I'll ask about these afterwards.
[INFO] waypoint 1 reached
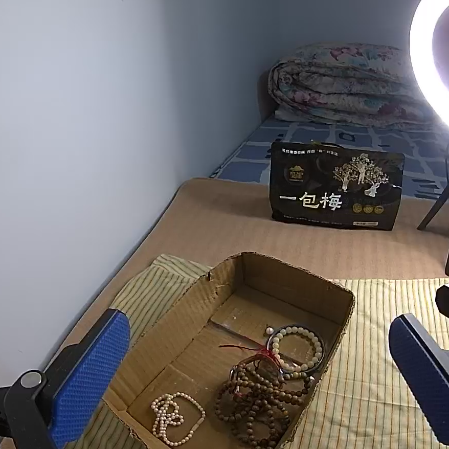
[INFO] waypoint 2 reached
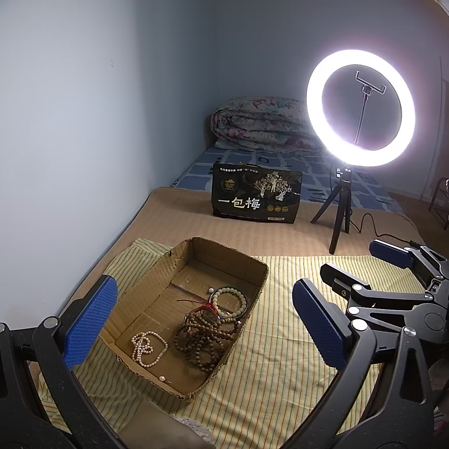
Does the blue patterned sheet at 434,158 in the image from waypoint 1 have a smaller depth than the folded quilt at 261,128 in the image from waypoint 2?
yes
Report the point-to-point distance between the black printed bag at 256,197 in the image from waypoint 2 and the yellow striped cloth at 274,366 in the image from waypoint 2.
40.1 cm
